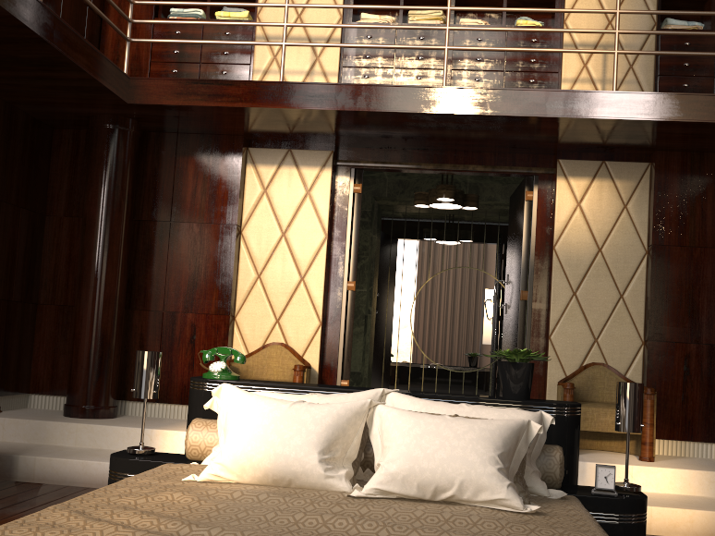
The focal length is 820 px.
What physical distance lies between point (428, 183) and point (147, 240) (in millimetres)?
2599

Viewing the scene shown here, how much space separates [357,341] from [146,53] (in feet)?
9.40

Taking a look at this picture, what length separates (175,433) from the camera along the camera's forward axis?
187 inches

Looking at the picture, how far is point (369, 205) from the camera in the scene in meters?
7.14

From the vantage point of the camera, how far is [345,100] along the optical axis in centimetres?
484

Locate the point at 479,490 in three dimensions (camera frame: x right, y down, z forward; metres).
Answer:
(0.35, 0.64, 2.33)

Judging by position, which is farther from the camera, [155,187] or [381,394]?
[155,187]

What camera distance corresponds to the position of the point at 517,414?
2.85 m

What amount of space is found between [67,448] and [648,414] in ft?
11.0

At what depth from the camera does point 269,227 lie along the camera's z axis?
5.58 metres

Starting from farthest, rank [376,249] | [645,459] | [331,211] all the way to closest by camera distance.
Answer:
1. [376,249]
2. [331,211]
3. [645,459]

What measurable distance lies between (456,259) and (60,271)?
133 inches

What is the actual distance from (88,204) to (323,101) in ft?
5.50

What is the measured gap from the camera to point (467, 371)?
7217mm

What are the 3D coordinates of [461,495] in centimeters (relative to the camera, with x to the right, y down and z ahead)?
(30, 66, 235)

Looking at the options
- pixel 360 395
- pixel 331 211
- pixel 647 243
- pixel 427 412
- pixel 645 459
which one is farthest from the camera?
pixel 331 211

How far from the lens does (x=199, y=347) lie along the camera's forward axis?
5.46 metres

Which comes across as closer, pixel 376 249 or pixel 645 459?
pixel 645 459

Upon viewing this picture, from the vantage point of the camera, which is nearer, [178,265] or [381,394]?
[381,394]

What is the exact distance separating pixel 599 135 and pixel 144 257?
10.0 ft

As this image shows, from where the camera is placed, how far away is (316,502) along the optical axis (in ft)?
7.29

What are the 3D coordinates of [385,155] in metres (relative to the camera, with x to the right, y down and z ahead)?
(0.20, -0.77, 5.67)

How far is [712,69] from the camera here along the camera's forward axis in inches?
212
